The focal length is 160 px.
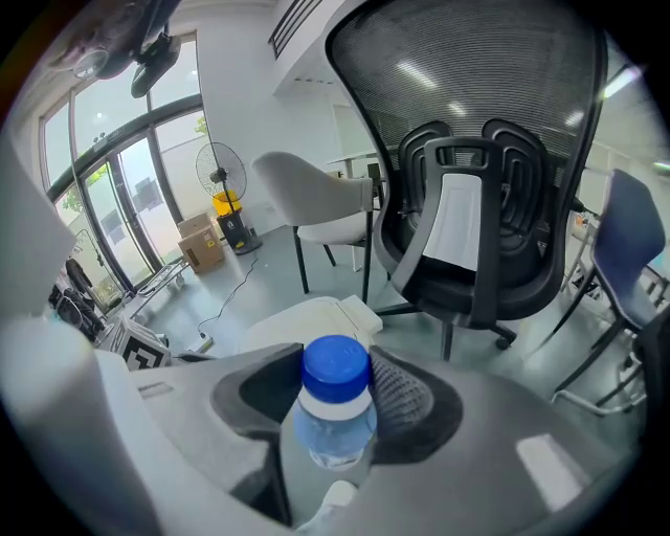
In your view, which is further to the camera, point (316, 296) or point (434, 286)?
point (316, 296)

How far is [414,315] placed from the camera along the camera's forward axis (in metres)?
0.742

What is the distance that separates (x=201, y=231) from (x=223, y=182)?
2.279ft

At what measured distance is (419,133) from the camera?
0.237 metres

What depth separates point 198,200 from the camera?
2041 mm

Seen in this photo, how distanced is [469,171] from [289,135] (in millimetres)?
3269

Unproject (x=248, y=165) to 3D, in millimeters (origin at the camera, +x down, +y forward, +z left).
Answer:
(-1667, 2118, 1431)

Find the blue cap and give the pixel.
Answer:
(336, 370)

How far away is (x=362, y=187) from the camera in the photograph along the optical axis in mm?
501

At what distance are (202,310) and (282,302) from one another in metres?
0.782

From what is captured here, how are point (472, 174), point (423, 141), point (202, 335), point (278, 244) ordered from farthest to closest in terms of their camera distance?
1. point (278, 244)
2. point (202, 335)
3. point (423, 141)
4. point (472, 174)

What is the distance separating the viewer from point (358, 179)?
0.490 m

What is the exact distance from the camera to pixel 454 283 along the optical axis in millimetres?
291

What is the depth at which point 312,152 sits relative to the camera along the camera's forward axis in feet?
8.760

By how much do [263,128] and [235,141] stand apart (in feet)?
1.756

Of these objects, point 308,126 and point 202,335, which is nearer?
point 202,335

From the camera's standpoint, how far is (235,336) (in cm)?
82.7

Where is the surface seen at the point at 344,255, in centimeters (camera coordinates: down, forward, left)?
(-10.7, 138.1, -7.4)
